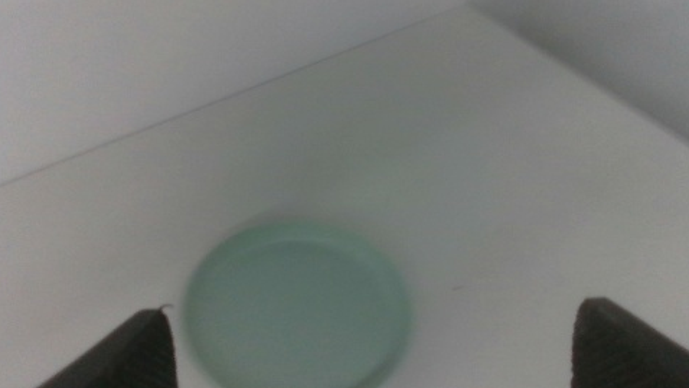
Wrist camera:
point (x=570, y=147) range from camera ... 0.72 m
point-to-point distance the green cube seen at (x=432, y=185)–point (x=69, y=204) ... not in frame
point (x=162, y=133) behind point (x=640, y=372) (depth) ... 0.61 m
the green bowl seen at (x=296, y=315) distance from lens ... 0.56 m
